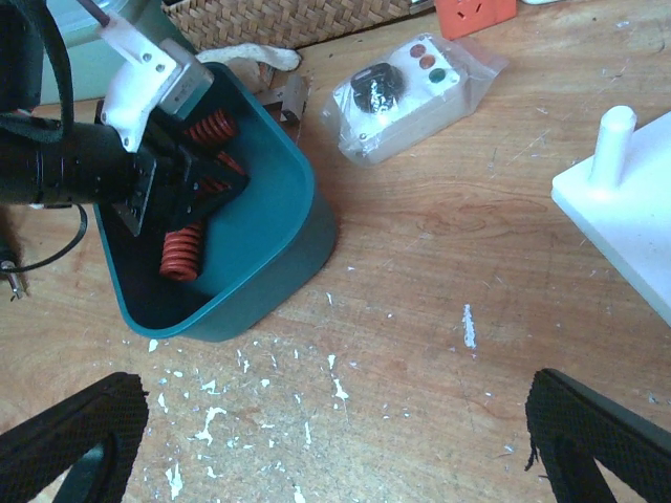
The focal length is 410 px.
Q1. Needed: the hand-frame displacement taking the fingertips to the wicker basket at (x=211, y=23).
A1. 132 millimeters to the left / 93 millimeters up / 399 millimeters forward.

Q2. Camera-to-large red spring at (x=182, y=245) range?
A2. 337 millimeters.

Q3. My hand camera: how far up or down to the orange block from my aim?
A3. 92 millimeters up.

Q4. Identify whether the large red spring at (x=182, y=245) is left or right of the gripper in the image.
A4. Left.

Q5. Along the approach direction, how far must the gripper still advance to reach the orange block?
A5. 308 millimeters.

